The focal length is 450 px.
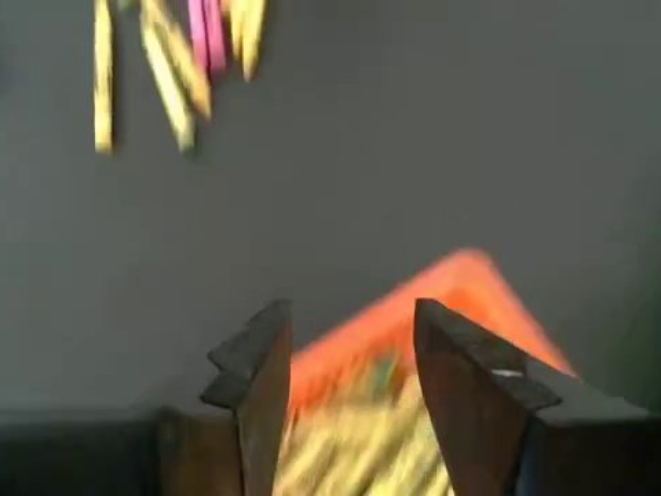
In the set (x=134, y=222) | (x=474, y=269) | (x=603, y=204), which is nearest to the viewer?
(x=474, y=269)

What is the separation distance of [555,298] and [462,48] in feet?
0.43

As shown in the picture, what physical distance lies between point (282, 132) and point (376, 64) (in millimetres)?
61

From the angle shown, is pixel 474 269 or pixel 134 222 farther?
pixel 134 222

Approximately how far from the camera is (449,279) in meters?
0.15

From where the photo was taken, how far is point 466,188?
0.706 ft

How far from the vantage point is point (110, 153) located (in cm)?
24.0

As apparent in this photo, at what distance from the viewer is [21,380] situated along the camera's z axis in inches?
8.54

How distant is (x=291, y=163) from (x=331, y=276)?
0.06m

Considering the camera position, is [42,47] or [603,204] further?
[42,47]

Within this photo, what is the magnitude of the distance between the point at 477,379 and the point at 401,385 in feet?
0.41

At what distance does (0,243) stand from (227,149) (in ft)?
0.44

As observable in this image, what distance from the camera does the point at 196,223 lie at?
225 mm

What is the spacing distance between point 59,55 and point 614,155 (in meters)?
0.30

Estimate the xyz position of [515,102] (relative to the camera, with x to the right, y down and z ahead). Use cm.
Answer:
(9.0, -7.1, 22.2)

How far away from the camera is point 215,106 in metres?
0.24

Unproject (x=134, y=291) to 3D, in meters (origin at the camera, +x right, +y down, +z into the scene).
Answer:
(-0.098, 0.022, 0.221)

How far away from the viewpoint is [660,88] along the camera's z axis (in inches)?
8.50

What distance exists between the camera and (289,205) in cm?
22.2

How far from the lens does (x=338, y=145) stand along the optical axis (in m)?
0.23

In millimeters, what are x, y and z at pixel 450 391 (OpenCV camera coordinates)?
(22, 26, 83)

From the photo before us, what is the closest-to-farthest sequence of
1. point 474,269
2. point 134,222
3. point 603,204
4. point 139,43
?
1. point 474,269
2. point 603,204
3. point 134,222
4. point 139,43

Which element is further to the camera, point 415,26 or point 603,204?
point 415,26
